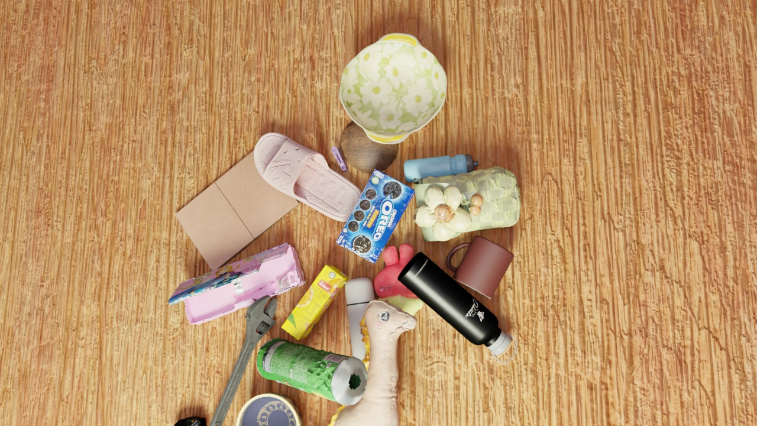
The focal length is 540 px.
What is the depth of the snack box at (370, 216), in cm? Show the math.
Edge pixels: (395, 179), (355, 253)
Physical span across the line of sight: about 15.0 cm
Apparent span = sqrt((395 - 355)^2 + (253 - 179)^2) = 84 px
Distance = focal length * physical span / apparent span = 540 * 15.0 / 84 = 96.4 cm
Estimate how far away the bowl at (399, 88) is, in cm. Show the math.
Edge pixels: (355, 124), (431, 52)
Physical span across the line of sight: about 18.9 cm
Apparent span = sqrt((431 - 355)^2 + (124 - 52)^2) = 105 px
Distance = focal length * physical span / apparent span = 540 * 18.9 / 105 = 97.2 cm
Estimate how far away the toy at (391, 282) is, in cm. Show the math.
Edge pixels: (401, 244), (414, 315)
Physical span across the line of sight: about 12.5 cm
Apparent span = sqrt((414 - 401)^2 + (315 - 244)^2) = 72 px
Distance = focal length * physical span / apparent span = 540 * 12.5 / 72 = 93.8 cm
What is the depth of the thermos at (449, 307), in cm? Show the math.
Edge pixels: (401, 270), (507, 360)
Physical span across the line of sight: about 23.1 cm
Apparent span = sqrt((507 - 401)^2 + (360 - 270)^2) = 139 px
Distance = focal length * physical span / apparent span = 540 * 23.1 / 139 = 89.7 cm
